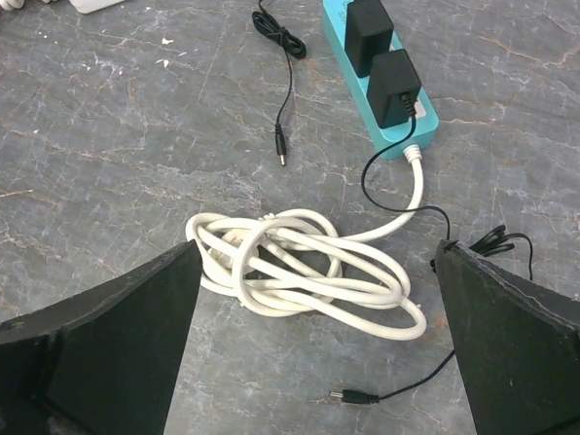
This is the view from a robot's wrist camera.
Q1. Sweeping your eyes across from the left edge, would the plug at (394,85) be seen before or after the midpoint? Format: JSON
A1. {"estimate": "after"}

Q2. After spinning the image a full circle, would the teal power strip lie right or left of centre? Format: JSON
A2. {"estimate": "right"}

